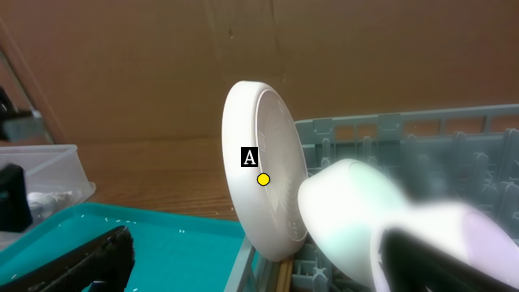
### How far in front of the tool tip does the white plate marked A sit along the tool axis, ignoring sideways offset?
about 0.097 m

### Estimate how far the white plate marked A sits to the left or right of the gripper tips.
right: 0.004 m

